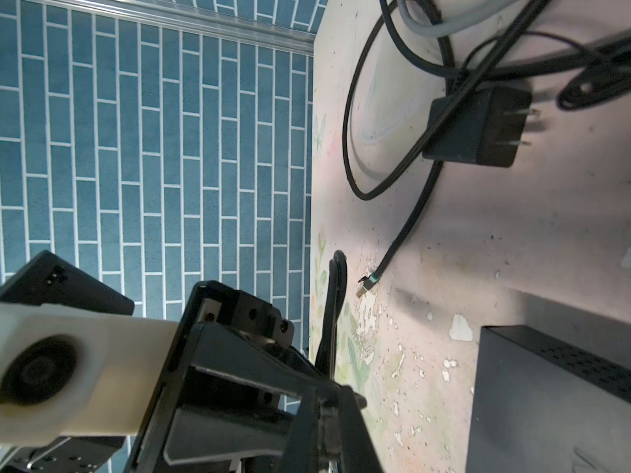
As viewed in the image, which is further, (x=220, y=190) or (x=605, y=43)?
(x=220, y=190)

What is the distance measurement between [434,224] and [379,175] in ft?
0.353

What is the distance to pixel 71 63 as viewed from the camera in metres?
0.572

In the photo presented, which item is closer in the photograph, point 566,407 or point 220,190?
point 566,407

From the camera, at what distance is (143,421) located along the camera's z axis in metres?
0.106

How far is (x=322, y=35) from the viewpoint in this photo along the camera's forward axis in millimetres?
541

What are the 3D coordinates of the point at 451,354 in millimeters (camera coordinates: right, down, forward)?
(96, 78, 181)

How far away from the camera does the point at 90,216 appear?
0.583 meters

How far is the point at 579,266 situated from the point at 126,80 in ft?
2.545

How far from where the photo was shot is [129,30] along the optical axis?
23.35 inches

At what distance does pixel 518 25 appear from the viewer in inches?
4.39

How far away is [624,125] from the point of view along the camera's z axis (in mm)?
98

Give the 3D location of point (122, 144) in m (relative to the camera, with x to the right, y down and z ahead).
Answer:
(-0.412, -0.182, 0.595)

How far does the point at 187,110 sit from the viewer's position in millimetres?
622

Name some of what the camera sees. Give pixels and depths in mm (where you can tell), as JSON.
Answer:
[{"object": "desk", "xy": [555, 245], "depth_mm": 119}, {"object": "black cable", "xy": [335, 287]}, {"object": "plug", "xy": [367, 284], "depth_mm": 290}]

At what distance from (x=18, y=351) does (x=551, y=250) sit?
0.635 feet

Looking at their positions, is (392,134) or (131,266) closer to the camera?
(392,134)

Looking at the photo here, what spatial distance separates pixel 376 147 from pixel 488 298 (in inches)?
7.80
